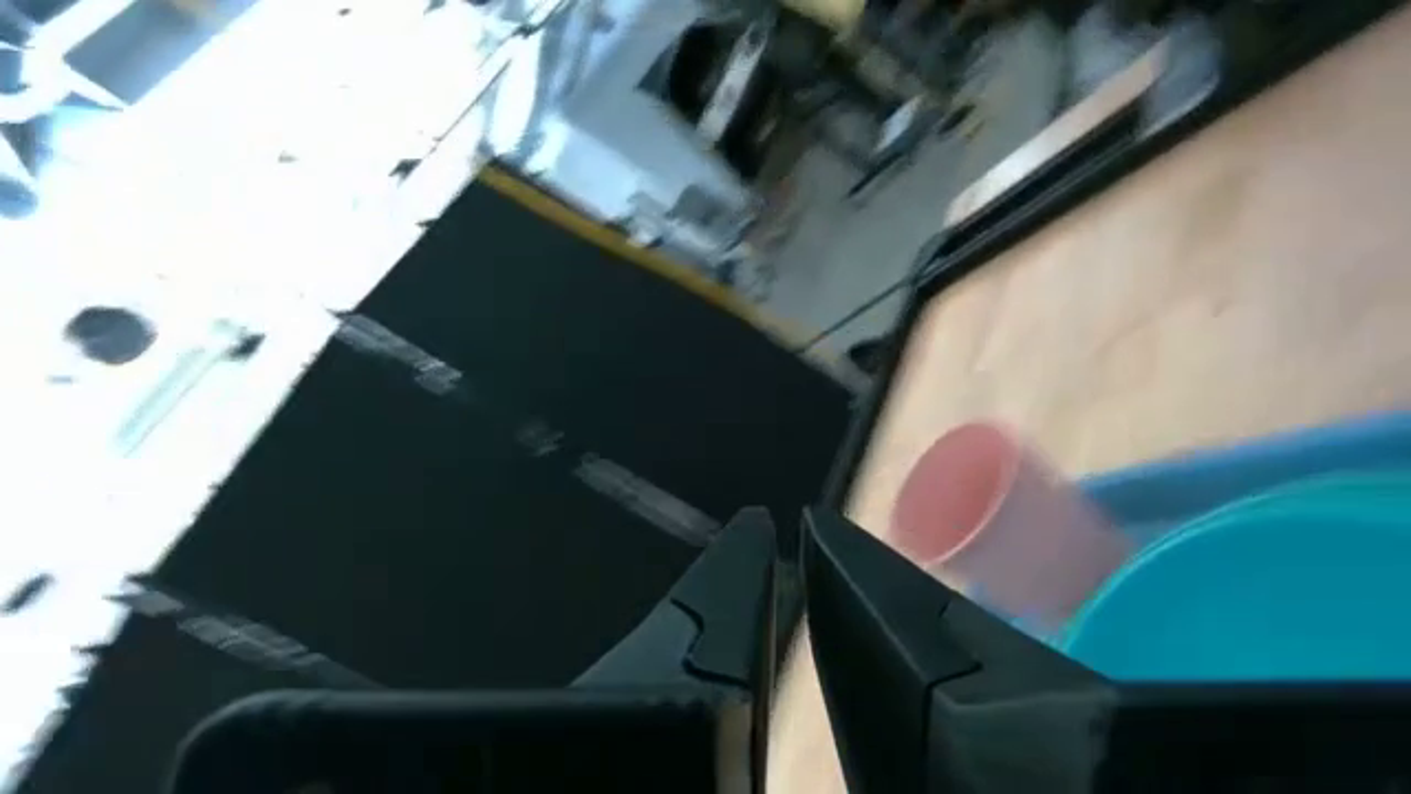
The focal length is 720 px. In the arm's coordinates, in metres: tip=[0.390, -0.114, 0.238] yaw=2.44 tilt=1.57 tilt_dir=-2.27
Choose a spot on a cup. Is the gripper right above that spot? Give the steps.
Cup: pixel (971, 497)
Going straight down, the gripper lands: below the image
Offset right in the image ≈ -0.014 m
Offset up in the image ≈ 0.213 m
Image right, in the arm's axes = (cos(yaw), sin(yaw)) = (cos(2.44), sin(2.44)) = (-0.764, 0.645)
Image up, in the arm's axes = (-sin(yaw), cos(yaw)) = (-0.645, -0.764)
Move = offset right · image right + offset up · image up = -0.014 · (-0.764, 0.645) + 0.213 · (-0.645, -0.764) = (-0.127, -0.172) m
Target = tip + move = (0.390, -0.114) + (-0.127, -0.172) = (0.263, -0.286) m
Length of the move = √((-0.127)² + (-0.172)²) = 0.214 m
Lined up (within 0.02 m)? 0.214 ≥ 0.02, so no
